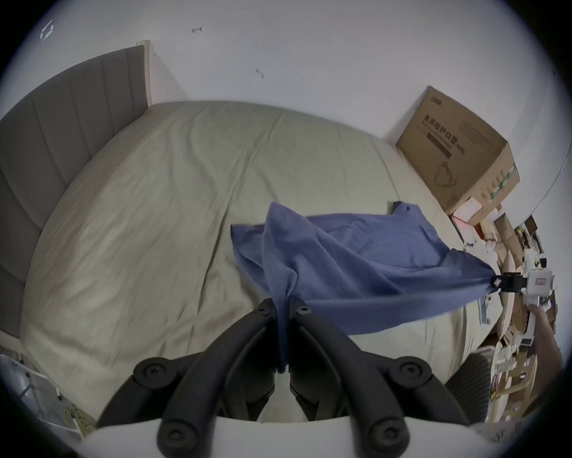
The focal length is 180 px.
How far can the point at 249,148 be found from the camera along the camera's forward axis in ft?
1.56

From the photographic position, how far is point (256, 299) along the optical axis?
0.25 m

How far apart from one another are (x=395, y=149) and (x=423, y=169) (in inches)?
9.13

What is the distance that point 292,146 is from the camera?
541 mm

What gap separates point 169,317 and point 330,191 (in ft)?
1.44

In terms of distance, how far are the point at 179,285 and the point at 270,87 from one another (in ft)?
3.00

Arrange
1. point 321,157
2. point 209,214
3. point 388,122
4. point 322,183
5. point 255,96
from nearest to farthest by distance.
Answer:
point 209,214
point 322,183
point 321,157
point 255,96
point 388,122

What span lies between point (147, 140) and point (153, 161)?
0.504ft

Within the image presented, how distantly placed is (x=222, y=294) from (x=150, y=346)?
14.4 cm

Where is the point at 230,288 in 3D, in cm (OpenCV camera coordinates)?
(-8.5, 9.2, 25.4)

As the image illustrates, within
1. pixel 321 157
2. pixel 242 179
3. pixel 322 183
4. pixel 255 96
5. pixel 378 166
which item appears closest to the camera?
pixel 242 179

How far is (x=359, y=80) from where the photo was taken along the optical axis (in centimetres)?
65.5

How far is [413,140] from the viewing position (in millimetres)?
817

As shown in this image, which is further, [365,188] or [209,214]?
[365,188]

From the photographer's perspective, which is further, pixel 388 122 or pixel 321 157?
pixel 388 122

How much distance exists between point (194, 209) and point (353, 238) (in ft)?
1.06

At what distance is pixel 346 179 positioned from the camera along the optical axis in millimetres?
500

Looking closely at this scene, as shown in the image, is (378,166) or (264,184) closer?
(264,184)

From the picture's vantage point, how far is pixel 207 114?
58.1 centimetres

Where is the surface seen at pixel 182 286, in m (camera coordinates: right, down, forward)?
(-0.158, 0.089, 0.233)

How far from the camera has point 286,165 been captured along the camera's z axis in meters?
0.47

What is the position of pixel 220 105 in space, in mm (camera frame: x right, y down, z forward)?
(-303, -573, 660)

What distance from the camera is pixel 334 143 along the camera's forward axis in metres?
0.64
